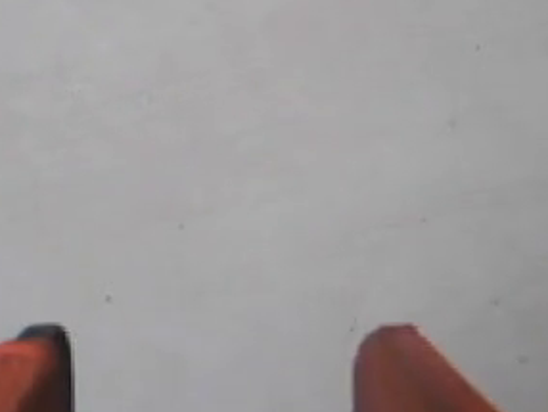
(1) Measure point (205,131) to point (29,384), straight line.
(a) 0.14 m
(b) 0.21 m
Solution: b
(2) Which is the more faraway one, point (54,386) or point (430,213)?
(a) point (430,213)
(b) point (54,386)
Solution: a
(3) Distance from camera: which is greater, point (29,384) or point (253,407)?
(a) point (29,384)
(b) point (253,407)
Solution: b
